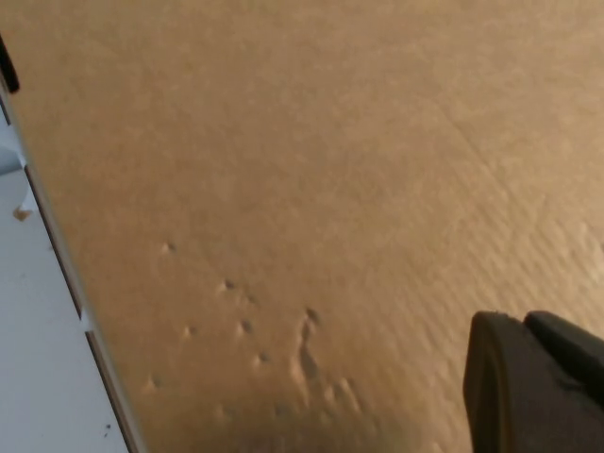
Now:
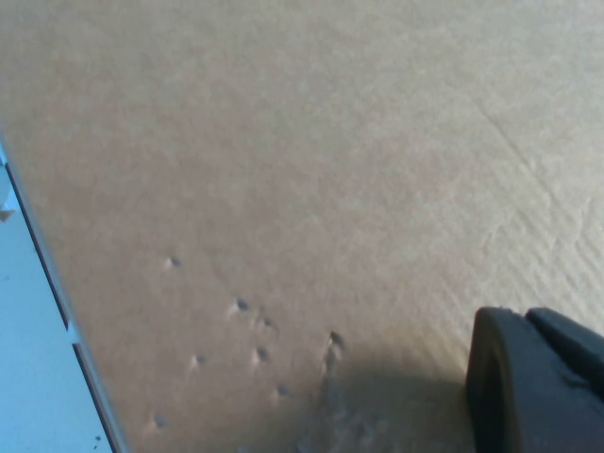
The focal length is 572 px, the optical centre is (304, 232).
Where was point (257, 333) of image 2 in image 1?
[241, 308]
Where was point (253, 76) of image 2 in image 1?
[242, 88]
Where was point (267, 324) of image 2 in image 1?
[251, 301]
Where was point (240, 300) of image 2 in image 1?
[227, 280]
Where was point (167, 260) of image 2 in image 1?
[164, 245]
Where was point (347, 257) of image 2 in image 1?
[323, 244]
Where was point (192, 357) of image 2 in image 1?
[185, 328]
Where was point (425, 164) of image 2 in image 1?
[394, 164]
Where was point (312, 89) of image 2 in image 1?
[295, 98]
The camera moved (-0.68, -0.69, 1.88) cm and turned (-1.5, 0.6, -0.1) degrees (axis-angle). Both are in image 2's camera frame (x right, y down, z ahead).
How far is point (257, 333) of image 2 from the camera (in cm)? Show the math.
In image 1: (241, 308)
Lens distortion: small
With the camera's turn undone = (241, 308) rotated by (1.5, -0.6, 0.1) degrees = (235, 293)
Shift in y = 293 - 333 = -40 px
Pixels from centre = 293 - 232 = 61 px
Depth = (focal length * move down - pixels from centre * move ahead) / shift = (572 * (-0.69) - 61 * 1.88) / (-40) = (-394.68 - 114.68) / (-40) = -509.36 / (-40) = 12.7 cm
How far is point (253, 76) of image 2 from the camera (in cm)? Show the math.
In image 1: (242, 88)
Lens distortion: small
With the camera's turn undone = (242, 88) rotated by (1.5, -0.6, 0.1) degrees = (236, 72)
Shift in x = 236 - 253 = -17 px
Pixels from centre = 236 - 304 = -68 px
Depth = (focal length * move right - pixels from centre * move ahead) / shift = (572 * (-0.68) - (-68) * 1.88) / (-17) = (-388.96 - (-127.84)) / (-17) = -261.12 / (-17) = 15.4 cm
